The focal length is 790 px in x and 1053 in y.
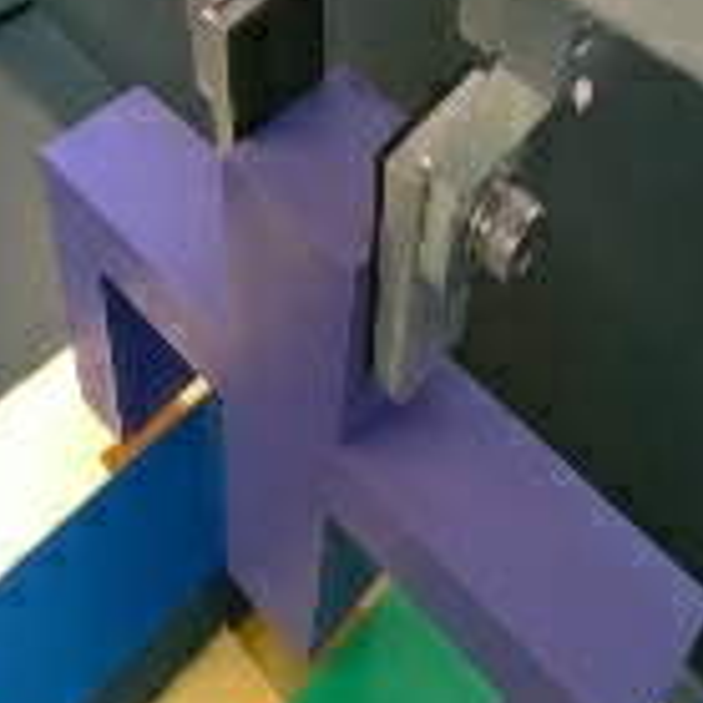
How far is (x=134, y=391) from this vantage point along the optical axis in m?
0.214

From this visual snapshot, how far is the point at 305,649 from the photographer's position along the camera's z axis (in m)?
0.188

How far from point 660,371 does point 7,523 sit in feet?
0.735

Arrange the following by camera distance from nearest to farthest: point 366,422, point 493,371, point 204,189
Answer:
point 366,422 → point 204,189 → point 493,371

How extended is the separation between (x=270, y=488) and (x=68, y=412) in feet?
0.404

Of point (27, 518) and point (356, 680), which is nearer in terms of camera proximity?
point (356, 680)

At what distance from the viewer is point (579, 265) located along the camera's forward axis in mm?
298

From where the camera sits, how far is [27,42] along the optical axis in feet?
1.488

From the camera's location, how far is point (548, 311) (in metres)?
0.309

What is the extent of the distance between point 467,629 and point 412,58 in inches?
8.34

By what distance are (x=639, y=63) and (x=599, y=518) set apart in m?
0.164

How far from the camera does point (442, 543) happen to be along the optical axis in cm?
13.6

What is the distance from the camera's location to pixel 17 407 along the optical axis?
25.8 centimetres

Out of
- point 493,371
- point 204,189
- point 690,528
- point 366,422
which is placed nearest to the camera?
point 366,422

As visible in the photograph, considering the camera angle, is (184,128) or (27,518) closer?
(184,128)

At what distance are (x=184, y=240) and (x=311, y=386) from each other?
47mm

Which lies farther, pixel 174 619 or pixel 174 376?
pixel 174 376

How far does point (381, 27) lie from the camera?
1.037 feet

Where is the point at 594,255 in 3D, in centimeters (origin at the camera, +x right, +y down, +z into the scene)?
(8.7, -2.5, 29.4)

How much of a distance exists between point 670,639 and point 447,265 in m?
0.062

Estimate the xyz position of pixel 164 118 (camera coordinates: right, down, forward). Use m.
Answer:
(-0.045, -0.042, 0.190)

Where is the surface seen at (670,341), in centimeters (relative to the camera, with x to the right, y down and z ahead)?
(11.0, -0.2, 28.3)

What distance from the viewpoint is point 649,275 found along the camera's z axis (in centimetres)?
28.3
